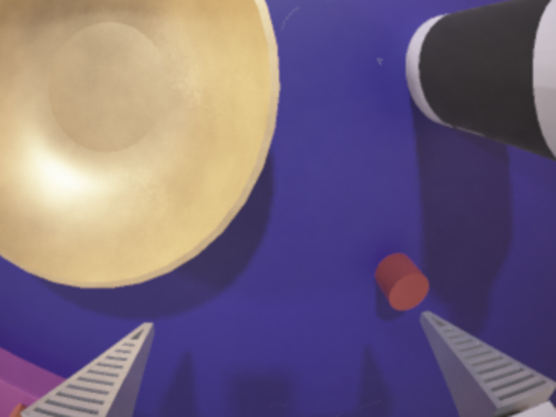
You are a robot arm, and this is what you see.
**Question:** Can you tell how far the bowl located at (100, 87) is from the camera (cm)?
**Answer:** 15cm

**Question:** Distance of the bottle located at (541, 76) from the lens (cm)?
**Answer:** 8cm

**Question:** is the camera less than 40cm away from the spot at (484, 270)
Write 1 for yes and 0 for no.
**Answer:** 1

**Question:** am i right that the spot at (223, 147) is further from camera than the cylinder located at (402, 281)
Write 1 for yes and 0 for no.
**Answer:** 0

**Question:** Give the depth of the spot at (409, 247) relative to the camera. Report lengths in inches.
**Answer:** 8in

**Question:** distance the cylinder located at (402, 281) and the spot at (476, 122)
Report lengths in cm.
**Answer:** 10cm

